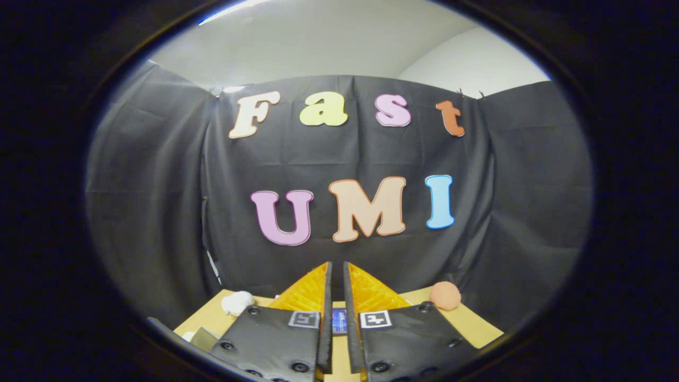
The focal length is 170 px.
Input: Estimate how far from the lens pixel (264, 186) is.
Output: About 76.9 cm from the camera.
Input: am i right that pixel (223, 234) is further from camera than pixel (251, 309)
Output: Yes.
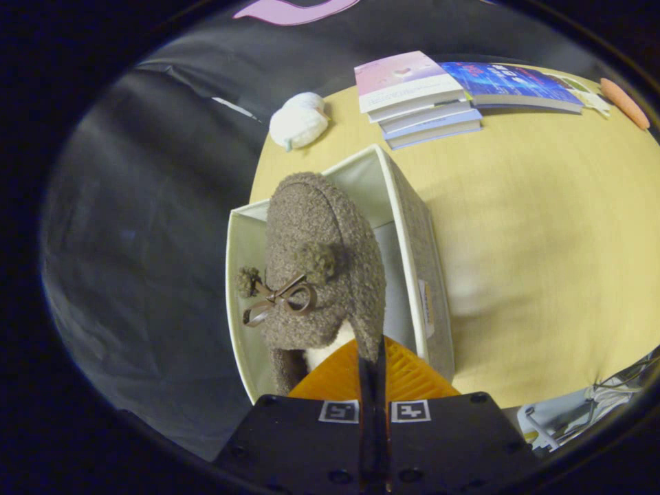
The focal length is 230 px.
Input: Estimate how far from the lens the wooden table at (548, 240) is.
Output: About 18.3 cm from the camera.
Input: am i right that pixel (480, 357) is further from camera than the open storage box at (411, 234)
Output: Yes.
